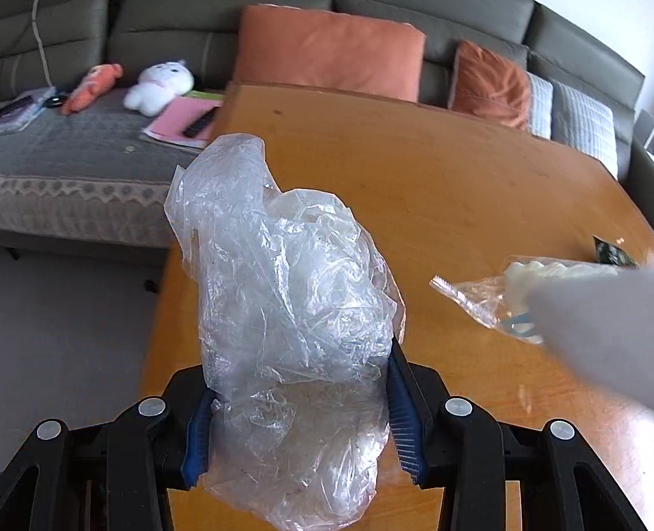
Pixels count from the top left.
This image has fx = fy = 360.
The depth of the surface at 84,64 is 87.6 cm.
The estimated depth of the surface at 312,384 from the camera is 7.7 cm.
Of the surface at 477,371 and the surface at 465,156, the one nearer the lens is the surface at 477,371.
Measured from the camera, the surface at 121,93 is 89.4 cm away.
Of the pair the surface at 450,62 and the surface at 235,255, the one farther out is the surface at 450,62.
